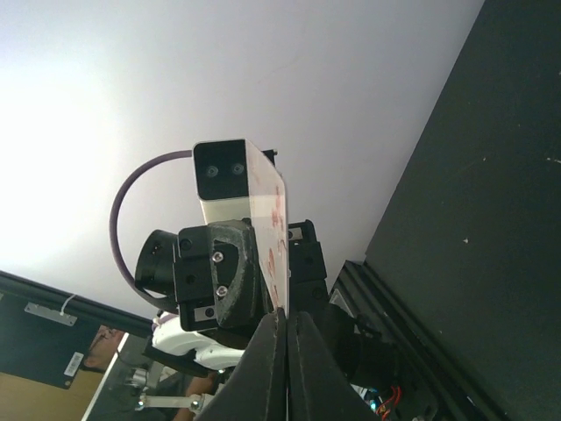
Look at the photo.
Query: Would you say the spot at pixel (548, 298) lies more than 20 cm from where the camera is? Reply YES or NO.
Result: YES.
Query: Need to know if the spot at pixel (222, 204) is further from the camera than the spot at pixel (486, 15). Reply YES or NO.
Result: NO.
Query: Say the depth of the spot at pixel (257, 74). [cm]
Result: 65.5
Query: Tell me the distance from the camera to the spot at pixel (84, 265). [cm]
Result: 71.6
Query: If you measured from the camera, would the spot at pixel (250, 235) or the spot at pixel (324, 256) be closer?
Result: spot at pixel (250, 235)
